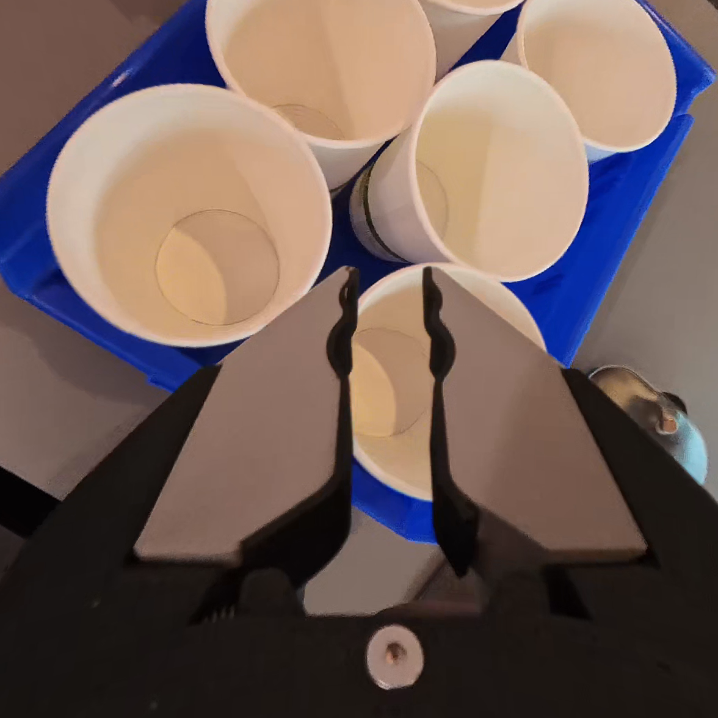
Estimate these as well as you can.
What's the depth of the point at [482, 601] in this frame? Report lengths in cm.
29.8 centimeters

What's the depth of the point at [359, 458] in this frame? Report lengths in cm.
18.2 centimeters

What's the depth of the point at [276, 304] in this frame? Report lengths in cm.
18.7 centimeters

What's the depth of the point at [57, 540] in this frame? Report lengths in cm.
7.0 centimeters

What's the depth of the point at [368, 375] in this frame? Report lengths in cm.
27.9 centimeters

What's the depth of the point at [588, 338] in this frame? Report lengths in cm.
33.3 centimeters

